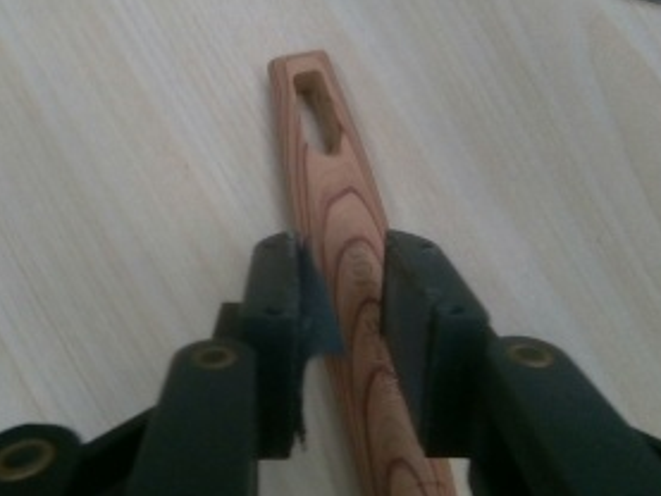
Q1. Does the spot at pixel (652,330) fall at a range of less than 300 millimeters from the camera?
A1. yes

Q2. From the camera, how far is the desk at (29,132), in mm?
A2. 132 millimeters

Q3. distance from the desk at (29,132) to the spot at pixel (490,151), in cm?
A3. 12.7 centimeters

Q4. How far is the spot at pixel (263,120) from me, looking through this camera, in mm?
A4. 141 millimeters

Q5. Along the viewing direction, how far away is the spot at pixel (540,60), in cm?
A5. 15.3 centimeters

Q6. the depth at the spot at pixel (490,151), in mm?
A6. 150 millimeters

